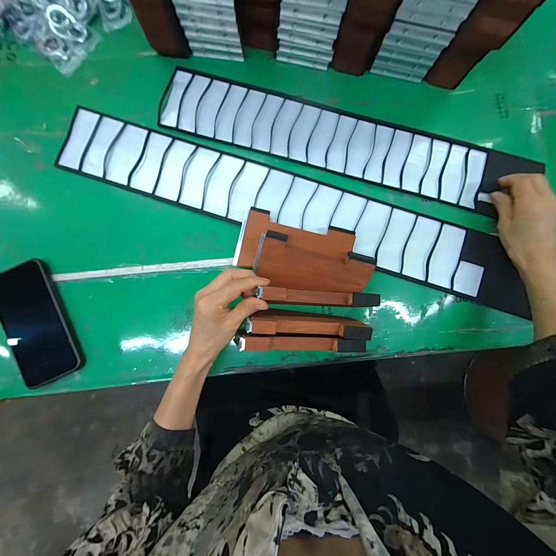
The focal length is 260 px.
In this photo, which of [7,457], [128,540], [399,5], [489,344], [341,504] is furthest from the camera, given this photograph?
[7,457]

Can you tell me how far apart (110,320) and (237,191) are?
0.254 metres

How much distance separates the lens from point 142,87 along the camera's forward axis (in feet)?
1.302

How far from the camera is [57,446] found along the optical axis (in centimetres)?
99.0

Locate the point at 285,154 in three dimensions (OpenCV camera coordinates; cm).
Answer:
(1.1, -18.0, 38.5)

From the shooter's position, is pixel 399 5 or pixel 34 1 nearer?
pixel 399 5

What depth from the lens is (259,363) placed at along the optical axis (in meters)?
0.364

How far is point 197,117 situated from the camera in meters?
0.389

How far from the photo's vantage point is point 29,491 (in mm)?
973

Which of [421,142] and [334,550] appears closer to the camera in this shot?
[334,550]

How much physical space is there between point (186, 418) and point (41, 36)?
59.5 centimetres

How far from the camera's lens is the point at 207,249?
0.384 metres

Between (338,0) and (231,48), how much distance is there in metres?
0.156

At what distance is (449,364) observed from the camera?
1.038m

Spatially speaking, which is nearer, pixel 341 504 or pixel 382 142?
pixel 341 504

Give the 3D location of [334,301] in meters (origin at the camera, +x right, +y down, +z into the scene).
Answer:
(0.071, 0.030, 0.328)

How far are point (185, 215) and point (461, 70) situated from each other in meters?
0.440

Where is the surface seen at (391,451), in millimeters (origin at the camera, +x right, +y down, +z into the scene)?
(102, 155, 236)

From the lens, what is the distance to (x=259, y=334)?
29.6 cm

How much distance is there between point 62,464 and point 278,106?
1.392 meters

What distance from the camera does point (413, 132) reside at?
39.2 cm

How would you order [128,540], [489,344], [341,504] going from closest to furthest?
[341,504], [128,540], [489,344]

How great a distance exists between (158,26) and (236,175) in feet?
0.715
